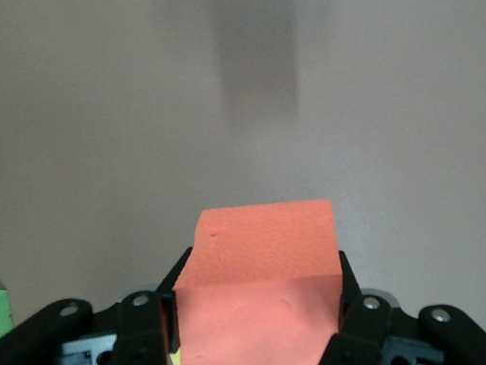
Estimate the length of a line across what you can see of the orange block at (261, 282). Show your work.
Physical size ≈ 5.6 cm
Edge pixels: (176, 282), (341, 282)
Apparent size = 341 − 176 = 165 px
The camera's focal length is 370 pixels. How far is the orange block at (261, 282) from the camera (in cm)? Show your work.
Depth = focal length × physical size / apparent size = 370 × 5.6 / 165 = 12.6 cm
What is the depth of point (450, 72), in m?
0.322
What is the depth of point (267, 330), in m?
0.124
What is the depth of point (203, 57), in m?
0.325
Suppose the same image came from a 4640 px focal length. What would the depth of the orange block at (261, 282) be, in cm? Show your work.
Depth = focal length × physical size / apparent size = 4640 × 5.6 / 165 = 157.5 cm
